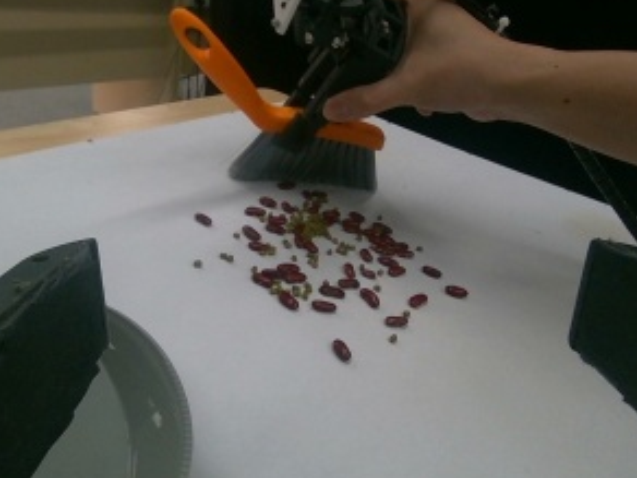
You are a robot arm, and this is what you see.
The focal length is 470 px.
estimated depth of the surface at 221,25: 1465 millimetres
the surface at 227,232 distance from lens: 352 millimetres
nearer item, the surface at 33,354 vs the surface at 616,441: the surface at 33,354
farther from viewpoint the surface at 265,186 vs the surface at 463,324: the surface at 265,186
